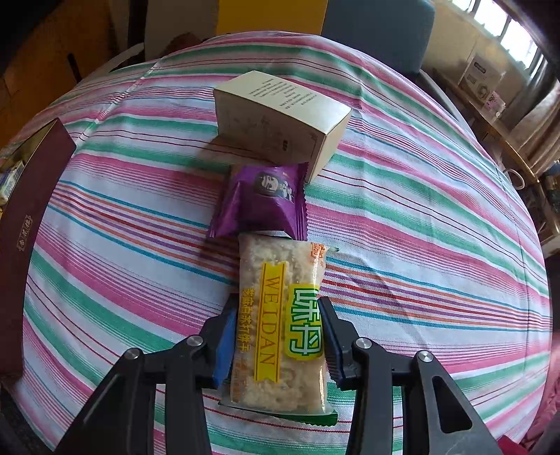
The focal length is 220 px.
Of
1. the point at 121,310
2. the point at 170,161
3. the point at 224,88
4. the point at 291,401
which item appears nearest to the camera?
the point at 291,401

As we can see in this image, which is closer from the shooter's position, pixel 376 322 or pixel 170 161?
pixel 376 322

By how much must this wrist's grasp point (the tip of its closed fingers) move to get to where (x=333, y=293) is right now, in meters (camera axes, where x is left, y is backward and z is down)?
(-0.034, -0.001, -0.006)

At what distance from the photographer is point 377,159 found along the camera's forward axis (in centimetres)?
18.6

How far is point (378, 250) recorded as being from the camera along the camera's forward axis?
147mm

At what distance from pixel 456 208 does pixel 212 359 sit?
263 millimetres

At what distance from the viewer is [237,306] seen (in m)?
0.107

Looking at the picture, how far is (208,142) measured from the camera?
171 millimetres

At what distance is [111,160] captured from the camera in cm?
15.3

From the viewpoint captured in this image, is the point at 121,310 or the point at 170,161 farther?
the point at 170,161

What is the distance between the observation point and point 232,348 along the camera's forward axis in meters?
0.089

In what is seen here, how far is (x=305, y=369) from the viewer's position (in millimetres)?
88

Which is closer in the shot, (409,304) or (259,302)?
(259,302)

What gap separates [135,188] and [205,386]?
15.7cm

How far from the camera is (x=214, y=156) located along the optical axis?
0.165m

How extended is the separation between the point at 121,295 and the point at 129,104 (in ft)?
0.841

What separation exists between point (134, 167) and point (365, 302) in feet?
0.709

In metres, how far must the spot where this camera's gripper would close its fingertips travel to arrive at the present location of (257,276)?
0.030

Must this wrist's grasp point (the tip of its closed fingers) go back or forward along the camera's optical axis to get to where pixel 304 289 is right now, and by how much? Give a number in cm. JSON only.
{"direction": "back", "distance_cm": 2.5}

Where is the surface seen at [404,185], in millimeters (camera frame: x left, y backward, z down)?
(-121, -176, -57)

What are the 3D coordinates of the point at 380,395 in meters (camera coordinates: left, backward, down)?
(-0.031, -0.048, 0.046)

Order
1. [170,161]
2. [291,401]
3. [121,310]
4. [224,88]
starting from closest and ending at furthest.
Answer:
[291,401], [121,310], [224,88], [170,161]

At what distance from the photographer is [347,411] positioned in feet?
0.322

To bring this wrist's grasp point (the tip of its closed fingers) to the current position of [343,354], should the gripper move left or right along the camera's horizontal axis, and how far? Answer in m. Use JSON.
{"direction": "right", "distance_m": 0.024}

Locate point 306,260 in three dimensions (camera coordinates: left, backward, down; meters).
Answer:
(-0.015, -0.112, 0.009)

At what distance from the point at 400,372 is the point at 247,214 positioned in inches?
4.35

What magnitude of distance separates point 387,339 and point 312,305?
0.070 metres
